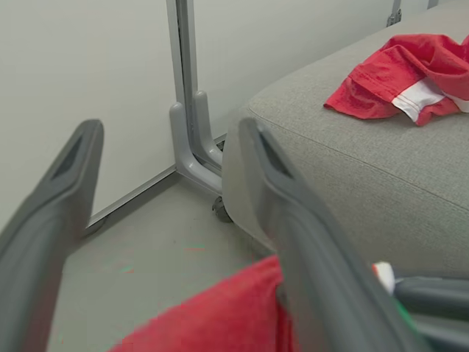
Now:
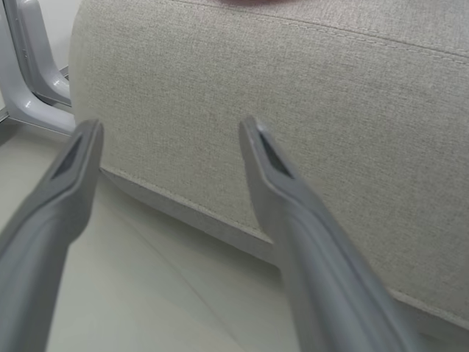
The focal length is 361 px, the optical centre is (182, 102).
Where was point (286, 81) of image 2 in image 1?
[355, 199]
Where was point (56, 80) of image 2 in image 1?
[211, 149]
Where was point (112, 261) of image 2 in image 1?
hidden
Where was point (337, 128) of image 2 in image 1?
[386, 237]
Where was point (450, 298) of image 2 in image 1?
out of view
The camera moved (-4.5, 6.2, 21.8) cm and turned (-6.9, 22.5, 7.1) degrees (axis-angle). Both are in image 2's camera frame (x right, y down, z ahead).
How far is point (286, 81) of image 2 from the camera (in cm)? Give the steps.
Match in image 1: (355, 199)
Lens distortion: small
With the camera's turn undone = (355, 199) rotated by (6.9, -22.5, -7.1) degrees = (207, 135)
Disparity in x = 207 - 286 = -79 px
Pixels from centre = 207 - 182 = 25 px
Depth = (focal length × move right - pixels from centre × move ahead) / disparity = (361 × (-4.5) - 25 × 21.8) / (-79) = (-1624.5 - 545) / (-79) = -2169.5 / (-79) = 27.5 cm
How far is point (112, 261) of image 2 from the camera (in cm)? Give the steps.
Match in image 1: hidden, so can't triangulate
Depth ≈ 47.9 cm
